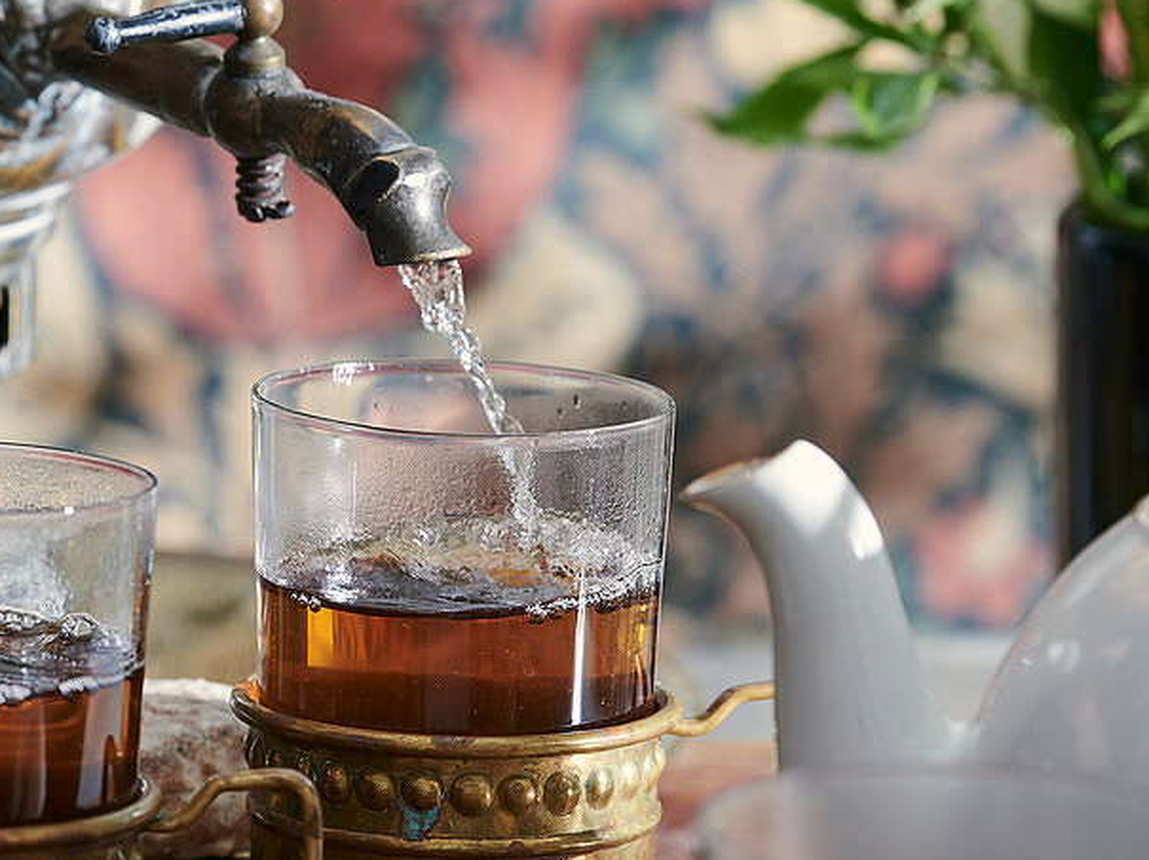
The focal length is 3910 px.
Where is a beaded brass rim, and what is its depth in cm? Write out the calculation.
Pixel: (477, 779)
Opposite edges: (247, 754), (766, 691)
Size in the image = √((766 − 247)² + (754 − 691)²) = 523 px
Actual size ≈ 9.4 cm
Depth = focal length × actual size ÷ size in the image = 3910 × 9.4 ÷ 523 = 70.3 cm
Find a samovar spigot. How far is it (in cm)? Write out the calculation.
Pixel: (268, 118)
Opposite edges: (88, 18), (464, 247)
Size in the image = √((464 − 88)² + (247 − 18)²) = 440 px
Actual size ≈ 8.3 cm
Depth = focal length × actual size ÷ size in the image = 3910 × 8.3 ÷ 440 = 73.8 cm
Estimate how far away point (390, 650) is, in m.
0.70
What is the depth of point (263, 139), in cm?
73.4
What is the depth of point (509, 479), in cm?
70.2
